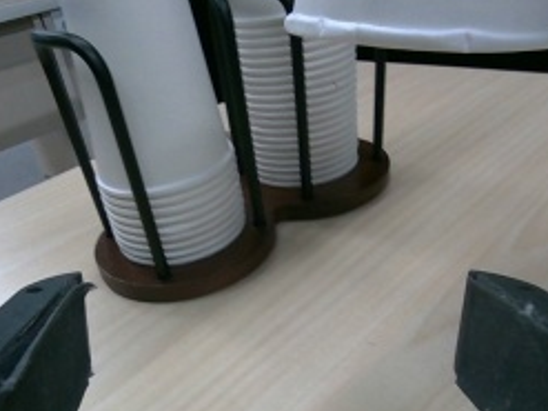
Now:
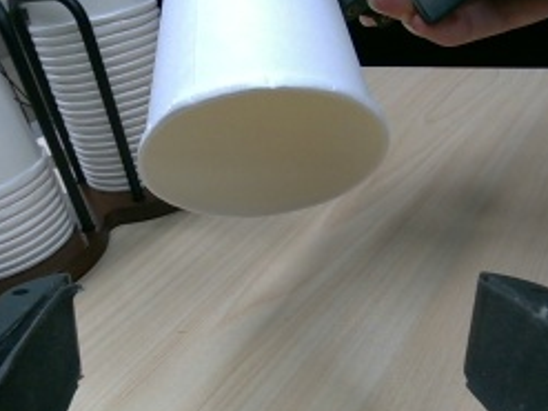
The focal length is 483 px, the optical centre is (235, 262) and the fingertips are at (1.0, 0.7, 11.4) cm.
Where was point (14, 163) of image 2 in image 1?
[207, 156]
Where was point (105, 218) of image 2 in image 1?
[274, 214]
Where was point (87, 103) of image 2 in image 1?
[273, 97]
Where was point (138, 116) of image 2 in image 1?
[321, 114]
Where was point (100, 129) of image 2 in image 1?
[280, 124]
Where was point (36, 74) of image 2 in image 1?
[231, 67]
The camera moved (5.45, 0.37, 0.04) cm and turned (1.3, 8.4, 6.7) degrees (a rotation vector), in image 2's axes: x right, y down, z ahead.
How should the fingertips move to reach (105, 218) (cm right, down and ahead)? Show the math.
In image 1: (274, 214)
Lens distortion: small
Without the rotation = (274, 214) rotated by (-1.3, -8.4, -6.7) degrees = (198, 225)
Shift in x = 198 - 105 = 93 px
Pixels from centre = 198 - 235 = -37 px
Depth = (focal length × move right - pixels from centre × move ahead) / shift = (483 × 5.45 - (-37) × 0.04) / 93 = (2632.35 - (-1.48)) / 93 = 2633.83 / 93 = 28.3 cm
Right of the camera = (x - centre x) × depth / focal length = (105 - 235) × 28.3 / 483 = -7.6 cm
Down from the camera = (y - centre y) × depth / focal length = (218 - 262) × 28.3 / 483 = -2.6 cm
Offset = (right, down, depth) - fingertips = (-7.6, -2.6, 28.3) - (1.0, 0.7, 11.4) = (-8.6, -3.3, 16.9) cm
Between the fingers? no
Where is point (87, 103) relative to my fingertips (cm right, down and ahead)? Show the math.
In image 1: (273, 97)
Lens distortion: small
Without the rotation = (273, 97) rotated by (-1.3, -8.4, -6.7) degrees = (183, 110)
Shift in x = 183 - 87 = 96 px
Pixels from centre = 183 - 235 = -52 px
Depth = (focal length × move right - pixels from centre × move ahead) / shift = (483 × 5.45 - (-52) × 0.04) / 96 = (2632.35 - (-2.08)) / 96 = 2634.43 / 96 = 27.4 cm
Right of the camera = (x - centre x) × depth / focal length = (87 - 235) × 27.4 / 483 = -8.4 cm
Down from the camera = (y - centre y) × depth / focal length = (103 - 262) × 27.4 / 483 = -9.0 cm
Offset = (right, down, depth) - fingertips = (-8.4, -9.0, 27.4) - (1.0, 0.7, 11.4) = (-9.4, -9.7, 16.0) cm
Between the fingers? no
